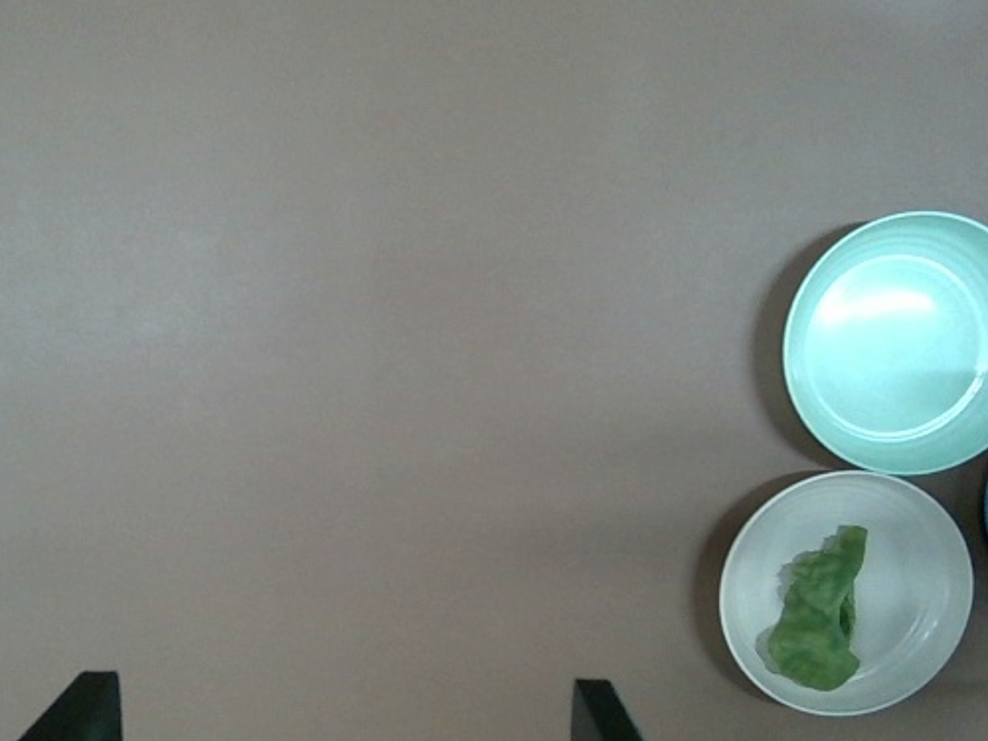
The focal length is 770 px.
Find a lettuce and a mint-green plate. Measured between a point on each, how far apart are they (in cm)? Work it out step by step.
Lettuce: pixel (819, 607), depth: about 58.5 cm
Mint-green plate: pixel (904, 340), depth: about 59.0 cm
Gap in the image plane: about 21.7 cm
Depth gap = 59.0 - 58.5 = 0.5 cm
Distance = sqrt(gap in the image plane^2 + depth gap^2) = sqrt(21.7^2 + 0.5^2) = 21.7 cm
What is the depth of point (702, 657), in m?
0.623
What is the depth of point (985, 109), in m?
0.580
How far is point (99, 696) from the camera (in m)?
0.141
